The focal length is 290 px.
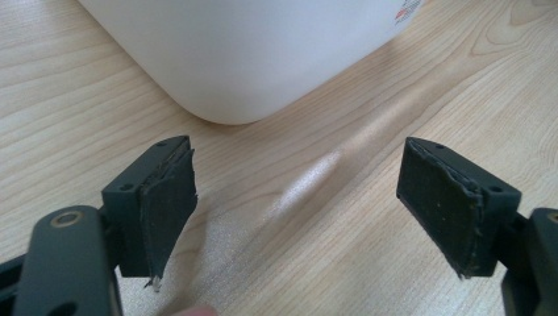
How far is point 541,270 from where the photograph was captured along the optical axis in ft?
0.184

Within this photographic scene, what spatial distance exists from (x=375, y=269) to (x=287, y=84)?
8.5 cm

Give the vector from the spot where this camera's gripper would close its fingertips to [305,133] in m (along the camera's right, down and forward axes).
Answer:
(0.009, -0.008, 0.037)

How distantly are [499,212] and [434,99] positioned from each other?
0.123 m

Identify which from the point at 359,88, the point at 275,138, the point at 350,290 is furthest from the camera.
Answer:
the point at 359,88

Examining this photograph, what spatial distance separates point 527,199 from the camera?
146 mm

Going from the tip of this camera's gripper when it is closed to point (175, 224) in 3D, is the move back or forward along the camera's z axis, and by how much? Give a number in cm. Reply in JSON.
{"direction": "back", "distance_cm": 2.2}

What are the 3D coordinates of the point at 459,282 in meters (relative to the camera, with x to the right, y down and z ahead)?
(0.076, 0.052, 0.119)

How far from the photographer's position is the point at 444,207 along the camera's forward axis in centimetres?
8.0

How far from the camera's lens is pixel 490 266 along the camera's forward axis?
7.4cm

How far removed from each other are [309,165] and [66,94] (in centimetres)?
12.0

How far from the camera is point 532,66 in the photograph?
0.207 meters

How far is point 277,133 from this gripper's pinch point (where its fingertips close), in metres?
0.035

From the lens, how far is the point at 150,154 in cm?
8.4

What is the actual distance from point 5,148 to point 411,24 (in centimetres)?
24.9

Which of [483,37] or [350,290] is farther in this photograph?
[483,37]

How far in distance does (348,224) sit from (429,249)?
3.8 cm

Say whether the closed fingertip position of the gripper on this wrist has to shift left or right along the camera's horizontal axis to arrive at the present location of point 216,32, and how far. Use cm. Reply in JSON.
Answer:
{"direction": "left", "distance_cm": 2.4}

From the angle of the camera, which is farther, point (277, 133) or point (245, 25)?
point (277, 133)

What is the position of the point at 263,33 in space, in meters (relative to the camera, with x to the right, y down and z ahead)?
(-0.005, -0.041, 0.093)

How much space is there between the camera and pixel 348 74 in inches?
6.75

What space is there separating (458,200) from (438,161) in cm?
1.3

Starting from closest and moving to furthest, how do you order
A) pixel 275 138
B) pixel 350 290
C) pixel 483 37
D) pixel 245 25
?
1. pixel 245 25
2. pixel 350 290
3. pixel 275 138
4. pixel 483 37

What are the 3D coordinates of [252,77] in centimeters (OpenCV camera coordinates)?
(-1.0, -3.0, 10.7)

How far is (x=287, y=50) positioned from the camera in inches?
4.11

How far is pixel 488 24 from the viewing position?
22.7 cm

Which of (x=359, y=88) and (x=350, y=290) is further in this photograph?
(x=359, y=88)
